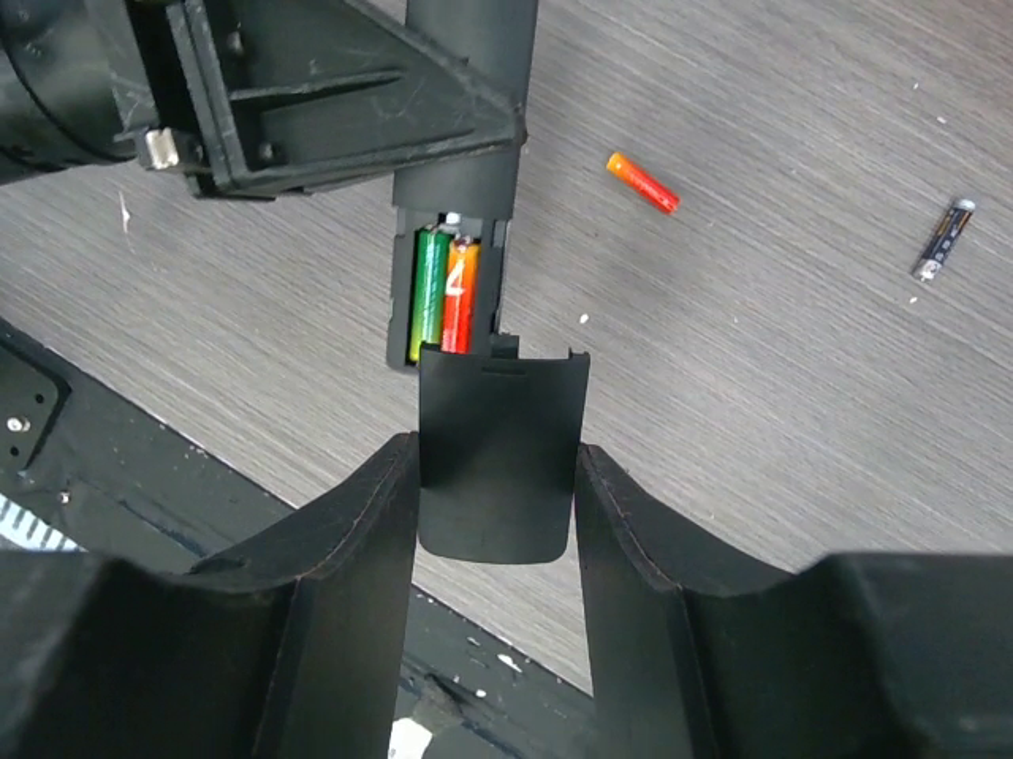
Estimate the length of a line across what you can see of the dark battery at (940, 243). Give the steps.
Actual size ≈ 4.4 cm
Endpoints: (920, 280), (966, 199)
Size in pixels = √((966 − 920)² + (280 − 199)²) = 93 px
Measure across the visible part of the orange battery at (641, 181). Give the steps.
Actual size ≈ 4.3 cm
Endpoints: (610, 158), (677, 208)
Size in pixels = √((677 − 610)² + (208 − 158)²) = 84 px
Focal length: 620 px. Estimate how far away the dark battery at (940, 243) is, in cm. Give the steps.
Depth = focal length × actual size / size in pixels = 620 × 4.4 / 93 = 29.3 cm
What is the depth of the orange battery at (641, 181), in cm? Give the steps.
Depth = focal length × actual size / size in pixels = 620 × 4.3 / 84 = 31.7 cm
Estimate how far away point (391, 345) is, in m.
0.208
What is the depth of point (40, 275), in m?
0.375
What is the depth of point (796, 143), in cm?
31.7
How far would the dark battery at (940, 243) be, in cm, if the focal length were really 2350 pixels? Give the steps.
Depth = focal length × actual size / size in pixels = 2350 × 4.4 / 93 = 111.2 cm
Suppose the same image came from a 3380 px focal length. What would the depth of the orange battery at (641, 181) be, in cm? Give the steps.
Depth = focal length × actual size / size in pixels = 3380 × 4.3 / 84 = 173.0 cm
